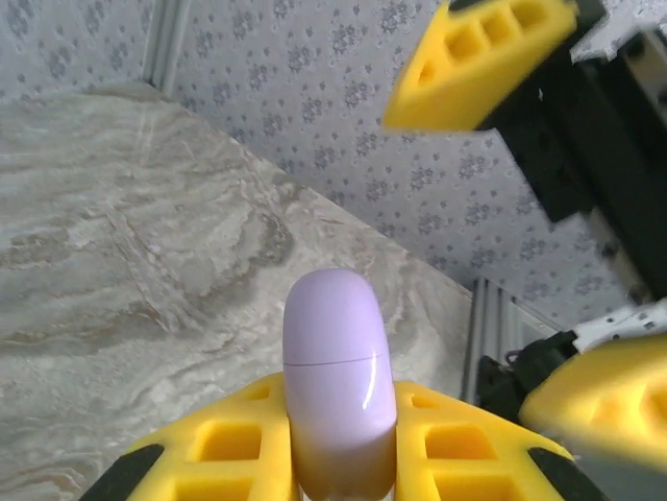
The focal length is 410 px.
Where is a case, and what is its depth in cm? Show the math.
Location: (340, 381)
Edge pixels: (285, 392), (392, 378)
Apparent size = √((392 − 285)² + (392 − 378)²) = 108 px
Actual size ≈ 1.9 cm
Distance from the camera = focal length × actual size ÷ apparent size = 410 × 1.9 ÷ 108 = 7.2 cm
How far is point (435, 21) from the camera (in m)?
0.127
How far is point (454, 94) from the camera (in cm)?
13.2
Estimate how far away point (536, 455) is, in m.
0.060
